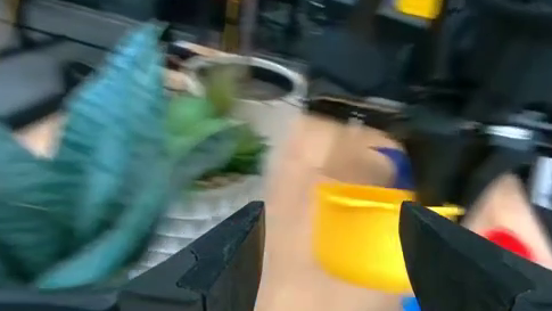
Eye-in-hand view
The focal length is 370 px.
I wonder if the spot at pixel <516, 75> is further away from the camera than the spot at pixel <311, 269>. no
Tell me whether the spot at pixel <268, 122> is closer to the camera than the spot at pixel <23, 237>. no
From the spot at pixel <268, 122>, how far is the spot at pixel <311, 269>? Straight line: 16.2 cm.
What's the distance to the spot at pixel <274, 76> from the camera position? Around 46.9 cm.
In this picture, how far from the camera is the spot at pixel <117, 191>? The depth is 18.2 cm.
